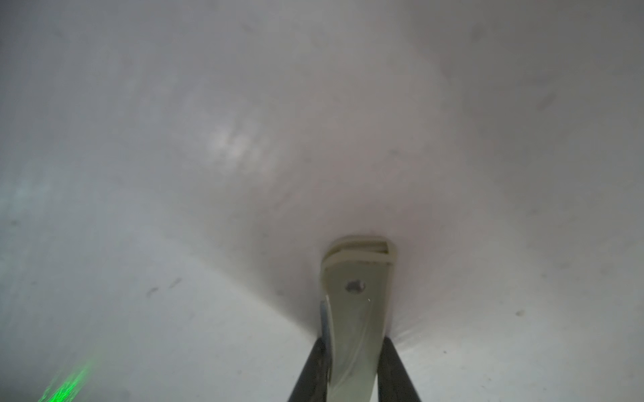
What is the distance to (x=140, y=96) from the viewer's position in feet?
0.152

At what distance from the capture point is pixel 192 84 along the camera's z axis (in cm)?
4.6

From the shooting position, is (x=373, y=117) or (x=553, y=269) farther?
(x=553, y=269)

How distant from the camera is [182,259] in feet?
0.224

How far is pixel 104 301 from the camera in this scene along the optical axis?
0.076 meters

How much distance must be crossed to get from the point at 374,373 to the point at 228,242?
0.069 meters

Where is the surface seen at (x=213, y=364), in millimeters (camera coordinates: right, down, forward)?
(-53, 63, 98)

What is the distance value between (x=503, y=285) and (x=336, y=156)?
71 mm

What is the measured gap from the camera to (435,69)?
1.80 inches

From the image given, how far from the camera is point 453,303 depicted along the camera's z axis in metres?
0.082

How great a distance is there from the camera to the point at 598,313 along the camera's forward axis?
0.278 ft

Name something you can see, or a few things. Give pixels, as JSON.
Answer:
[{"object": "pale mint fruit knife", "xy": [357, 312]}]

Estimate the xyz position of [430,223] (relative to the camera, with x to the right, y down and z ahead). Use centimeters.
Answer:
(2.7, 0.4, 6.3)

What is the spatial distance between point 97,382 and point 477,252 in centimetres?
16.7

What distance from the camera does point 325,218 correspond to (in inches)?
2.43

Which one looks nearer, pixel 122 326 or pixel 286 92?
pixel 286 92

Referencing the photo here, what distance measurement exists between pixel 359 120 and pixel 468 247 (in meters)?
0.049

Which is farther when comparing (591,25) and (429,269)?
(429,269)
